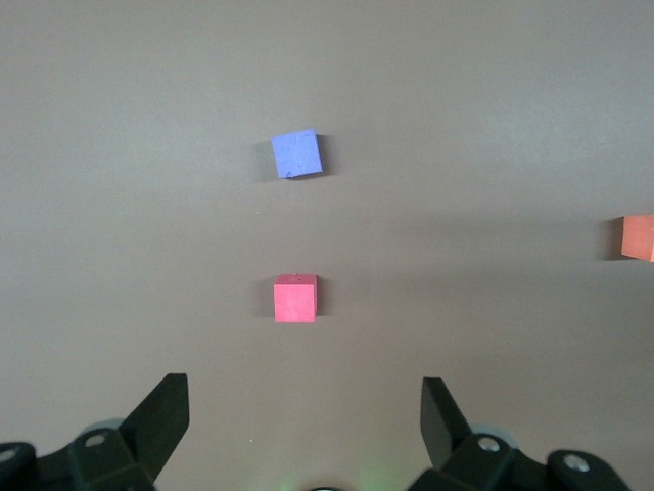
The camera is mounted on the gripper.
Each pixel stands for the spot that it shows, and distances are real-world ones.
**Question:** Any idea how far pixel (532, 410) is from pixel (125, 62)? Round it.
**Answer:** 87 cm

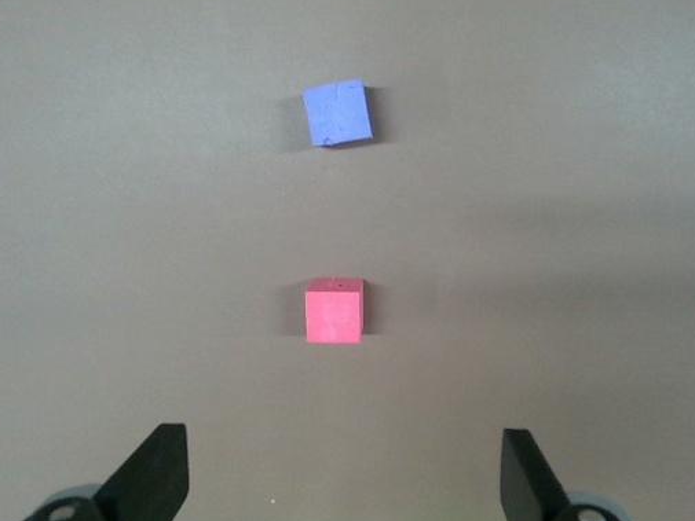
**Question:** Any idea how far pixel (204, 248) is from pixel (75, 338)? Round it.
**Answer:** 21 cm

